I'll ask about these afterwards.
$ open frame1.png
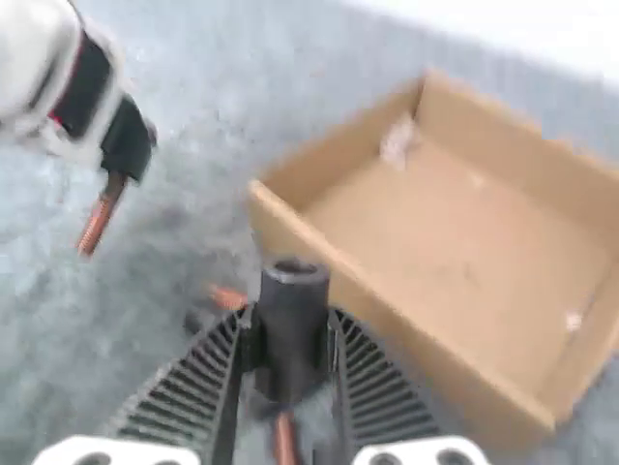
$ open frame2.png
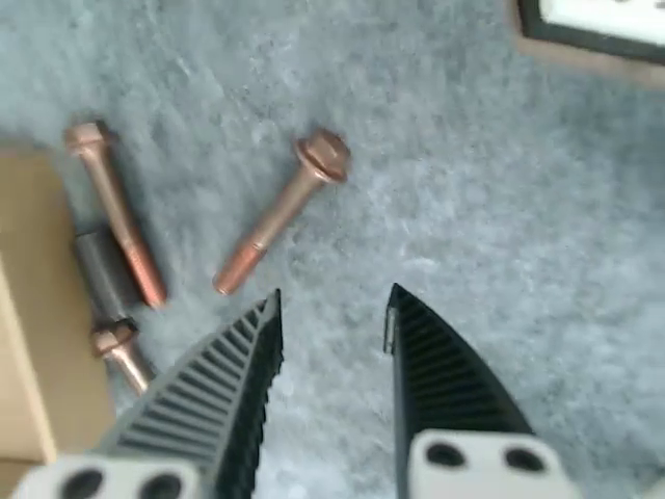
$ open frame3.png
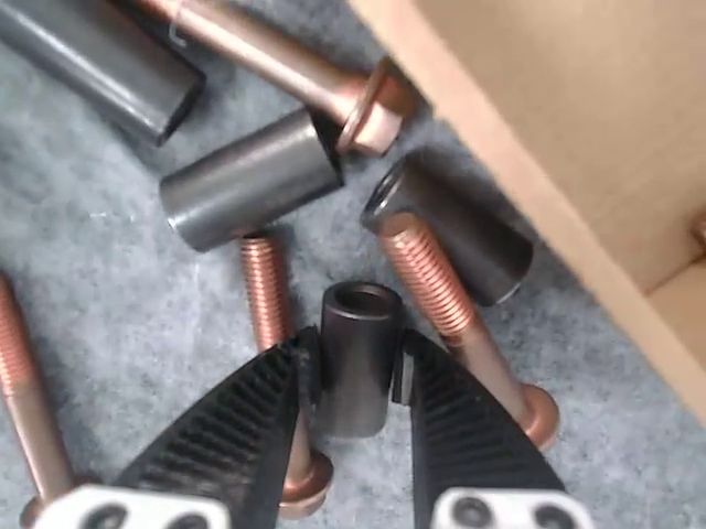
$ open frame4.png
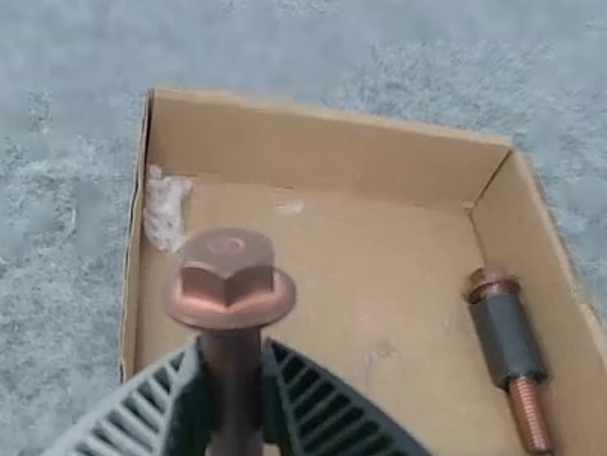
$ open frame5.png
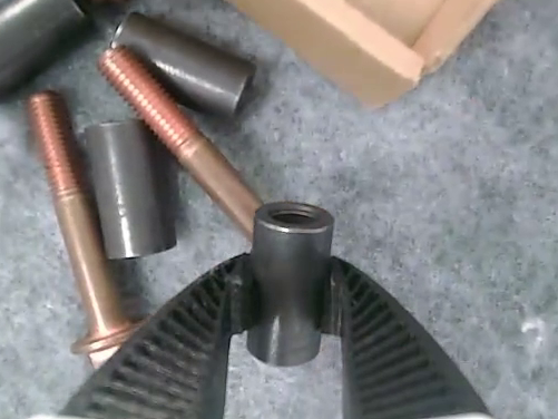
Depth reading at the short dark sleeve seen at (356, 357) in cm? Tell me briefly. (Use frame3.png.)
The depth is 10.7 centimetres.

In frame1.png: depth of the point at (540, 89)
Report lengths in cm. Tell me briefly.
The point at (540, 89) sits about 36.6 centimetres away.

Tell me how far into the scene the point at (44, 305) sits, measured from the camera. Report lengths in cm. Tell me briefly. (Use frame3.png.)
Approximately 12.3 centimetres.

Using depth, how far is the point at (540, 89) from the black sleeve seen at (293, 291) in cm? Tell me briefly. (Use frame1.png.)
About 34.7 centimetres, straight-line.

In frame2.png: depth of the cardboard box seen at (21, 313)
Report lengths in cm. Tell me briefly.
Somewhere near 16.9 centimetres.

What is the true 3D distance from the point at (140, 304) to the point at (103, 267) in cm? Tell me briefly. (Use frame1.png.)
Estimated: 3.1 centimetres.

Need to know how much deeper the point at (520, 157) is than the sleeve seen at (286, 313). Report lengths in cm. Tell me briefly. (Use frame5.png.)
The gap is 3.1 centimetres.

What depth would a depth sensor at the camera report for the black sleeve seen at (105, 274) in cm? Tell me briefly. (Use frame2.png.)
Its depth is about 18.9 centimetres.

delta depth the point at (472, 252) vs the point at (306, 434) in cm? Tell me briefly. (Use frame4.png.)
That's about 19.8 centimetres.

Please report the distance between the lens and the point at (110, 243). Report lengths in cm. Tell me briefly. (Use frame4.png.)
Somewhere near 25.8 centimetres.

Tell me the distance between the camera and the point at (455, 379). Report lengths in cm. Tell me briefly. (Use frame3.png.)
Roughly 10.6 centimetres from the viewpoint.

